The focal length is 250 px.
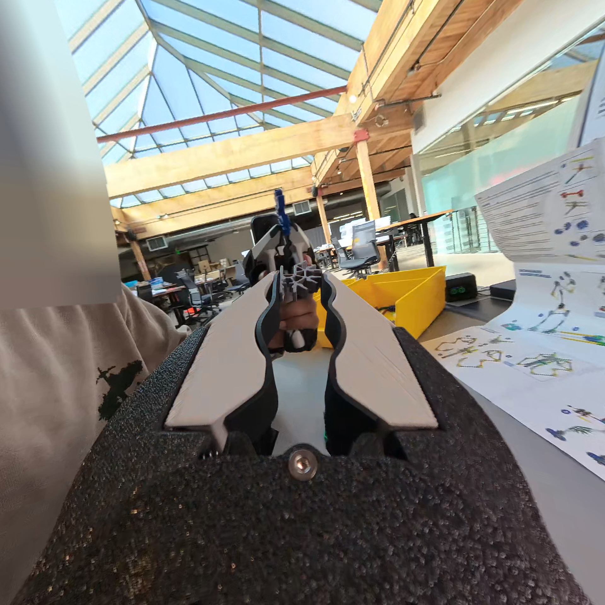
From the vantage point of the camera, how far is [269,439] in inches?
12.65

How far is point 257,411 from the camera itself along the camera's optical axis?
0.227ft

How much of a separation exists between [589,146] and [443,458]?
416 mm

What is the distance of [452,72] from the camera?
4366 mm

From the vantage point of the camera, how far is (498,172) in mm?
4139

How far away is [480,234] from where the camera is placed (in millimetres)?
4998

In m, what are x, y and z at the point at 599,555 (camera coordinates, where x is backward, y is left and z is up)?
(-0.152, -0.178, -0.152)

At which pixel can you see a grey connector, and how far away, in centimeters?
(299, 283), 14.2 centimeters

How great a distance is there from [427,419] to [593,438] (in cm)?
28.5

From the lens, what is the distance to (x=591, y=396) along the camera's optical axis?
262mm

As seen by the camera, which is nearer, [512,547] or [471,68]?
[512,547]

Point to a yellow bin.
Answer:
(416, 294)

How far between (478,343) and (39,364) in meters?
0.564

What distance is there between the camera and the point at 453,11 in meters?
3.384

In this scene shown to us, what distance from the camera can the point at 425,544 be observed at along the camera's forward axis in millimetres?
42

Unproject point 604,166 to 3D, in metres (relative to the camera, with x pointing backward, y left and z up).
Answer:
(-0.272, -0.324, 0.145)

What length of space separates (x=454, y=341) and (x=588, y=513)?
295mm

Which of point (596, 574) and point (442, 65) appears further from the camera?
point (442, 65)

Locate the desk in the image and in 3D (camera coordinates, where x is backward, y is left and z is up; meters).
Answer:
[558, 488], at (-0.191, -0.193, -0.140)

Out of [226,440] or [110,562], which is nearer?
[110,562]
